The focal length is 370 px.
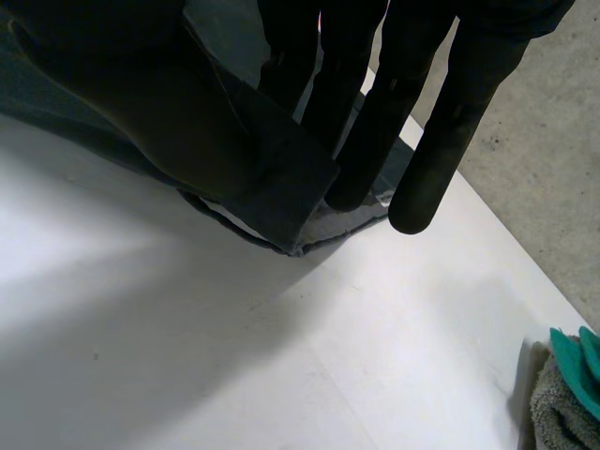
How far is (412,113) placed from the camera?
2.246 ft

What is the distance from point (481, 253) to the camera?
1.532 ft

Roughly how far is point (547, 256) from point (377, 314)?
48.7cm

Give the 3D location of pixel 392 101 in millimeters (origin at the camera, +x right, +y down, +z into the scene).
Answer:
(33, -42, 128)

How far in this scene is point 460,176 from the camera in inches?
25.22

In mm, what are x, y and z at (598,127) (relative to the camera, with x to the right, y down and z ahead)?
(438, -138, 531)

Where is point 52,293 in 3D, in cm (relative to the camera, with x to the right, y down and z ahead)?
(-9.8, 2.9, 14.7)

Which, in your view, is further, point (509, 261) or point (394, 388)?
point (509, 261)

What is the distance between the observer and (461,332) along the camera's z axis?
319 mm

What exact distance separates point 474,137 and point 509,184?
0.098 m

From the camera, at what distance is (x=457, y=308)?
1.120ft

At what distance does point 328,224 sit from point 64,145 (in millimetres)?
176

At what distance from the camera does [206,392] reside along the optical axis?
160 mm

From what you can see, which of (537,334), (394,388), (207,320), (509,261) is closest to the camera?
(207,320)

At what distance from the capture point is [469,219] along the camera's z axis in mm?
521

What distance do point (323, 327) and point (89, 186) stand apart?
153 mm

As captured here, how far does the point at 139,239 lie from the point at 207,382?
77 millimetres

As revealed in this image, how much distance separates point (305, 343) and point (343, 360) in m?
0.028

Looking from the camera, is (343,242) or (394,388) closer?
(394,388)

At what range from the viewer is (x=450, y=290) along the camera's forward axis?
0.355 meters

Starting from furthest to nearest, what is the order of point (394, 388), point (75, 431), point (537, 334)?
point (537, 334) → point (394, 388) → point (75, 431)

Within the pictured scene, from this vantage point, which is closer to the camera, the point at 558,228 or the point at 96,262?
the point at 96,262

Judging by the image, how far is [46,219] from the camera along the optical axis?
0.163 metres
